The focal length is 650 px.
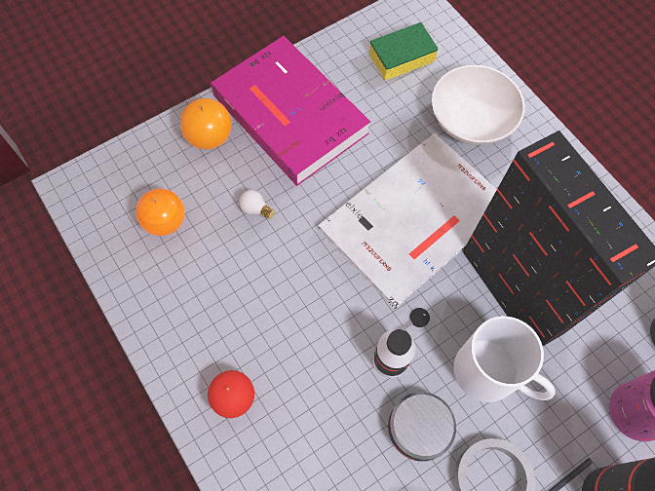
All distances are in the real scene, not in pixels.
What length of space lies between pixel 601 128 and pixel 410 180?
50.83 inches

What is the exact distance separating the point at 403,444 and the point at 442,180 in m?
0.40

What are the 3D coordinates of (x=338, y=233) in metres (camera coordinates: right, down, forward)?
(0.016, -0.018, 0.964)

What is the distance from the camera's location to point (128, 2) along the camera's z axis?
86.72 inches

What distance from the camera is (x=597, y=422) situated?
2.888 feet

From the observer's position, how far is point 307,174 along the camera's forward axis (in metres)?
1.01

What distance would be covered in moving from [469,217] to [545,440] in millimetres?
328

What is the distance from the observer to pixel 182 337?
0.91 metres

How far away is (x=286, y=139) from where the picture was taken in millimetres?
1002

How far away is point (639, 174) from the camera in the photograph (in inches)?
77.82

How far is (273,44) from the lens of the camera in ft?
3.52

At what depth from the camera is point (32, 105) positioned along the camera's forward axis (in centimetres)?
203.5

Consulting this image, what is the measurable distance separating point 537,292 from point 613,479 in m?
0.23

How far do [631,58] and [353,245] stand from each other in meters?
1.64

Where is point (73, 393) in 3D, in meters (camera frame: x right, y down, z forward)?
(-0.665, 0.386, 1.692)

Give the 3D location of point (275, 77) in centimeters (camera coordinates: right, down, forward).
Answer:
(-8.4, -27.0, 104.7)

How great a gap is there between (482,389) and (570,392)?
148 mm

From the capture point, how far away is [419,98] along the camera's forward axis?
107.7 centimetres
